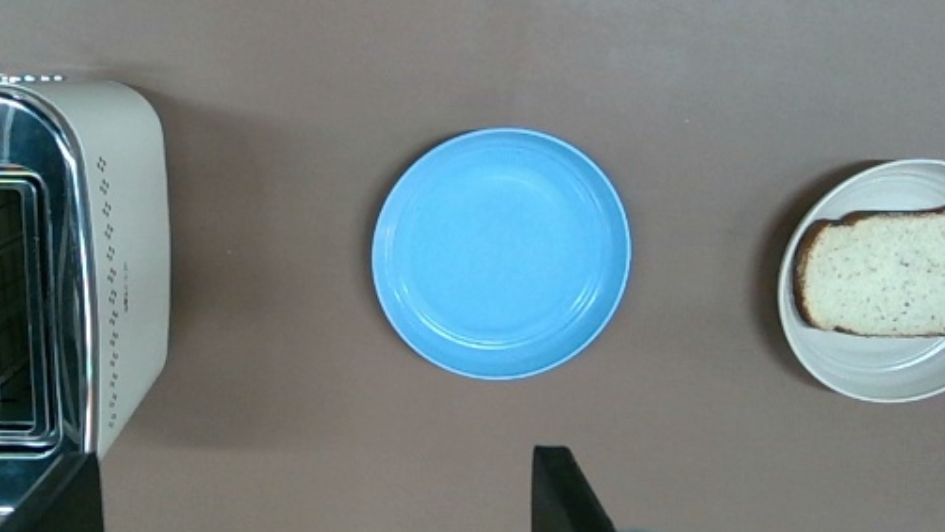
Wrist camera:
**Question:** Which way, left or right, should the robot turn its wrist to bring the toaster to the middle of the picture?
**Answer:** left

**Question:** If the camera wanted to lean toward the toaster, which way would it lean, right or left?
**Answer:** left

